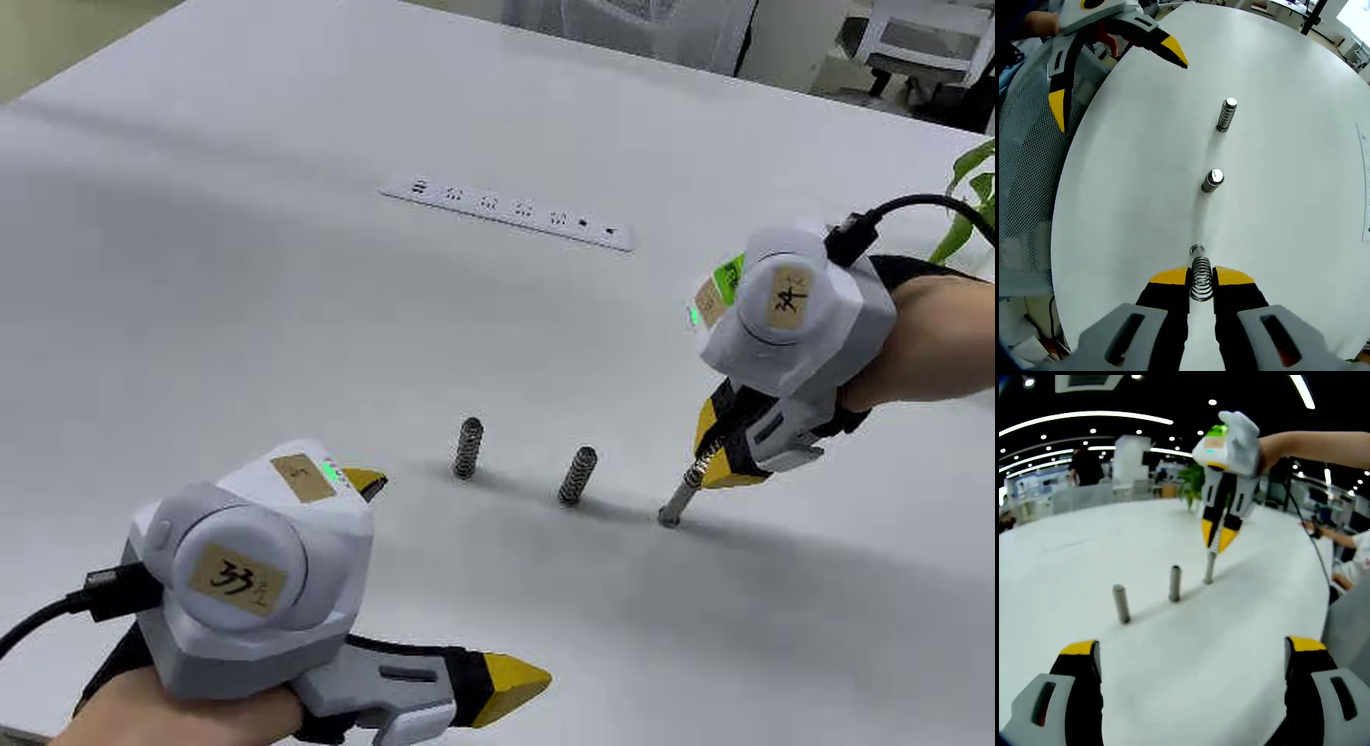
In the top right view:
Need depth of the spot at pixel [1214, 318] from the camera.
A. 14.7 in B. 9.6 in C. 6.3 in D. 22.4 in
C
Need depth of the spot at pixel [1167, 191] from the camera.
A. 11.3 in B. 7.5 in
B
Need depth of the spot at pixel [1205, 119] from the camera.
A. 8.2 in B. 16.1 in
A
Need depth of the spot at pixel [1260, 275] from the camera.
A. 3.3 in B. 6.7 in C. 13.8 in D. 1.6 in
B
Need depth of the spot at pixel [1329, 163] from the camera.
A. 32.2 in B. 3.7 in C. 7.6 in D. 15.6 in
C
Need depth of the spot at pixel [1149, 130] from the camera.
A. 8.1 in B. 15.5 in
A
